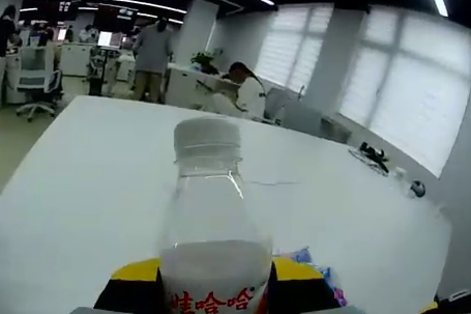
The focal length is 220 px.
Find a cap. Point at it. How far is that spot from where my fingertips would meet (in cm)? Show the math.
Where the fingertips would meet: pixel (212, 249), depth ≈ 12.4 cm
Cap: pixel (200, 137), depth ≈ 9.3 cm
Ahead = object depth - fingertip depth = 9.3 - 12.4 = -3.1 cm
Right of the fingertips ≈ -0.5 cm
Down from the fingertips ≈ -6.2 cm
Distance = √(ahead² + right² + down²) = √((-3.1)² + (-0.5)² + (-6.2)²) = 6.9 cm
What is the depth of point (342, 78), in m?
2.67
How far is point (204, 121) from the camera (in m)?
0.09
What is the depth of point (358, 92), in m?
2.43
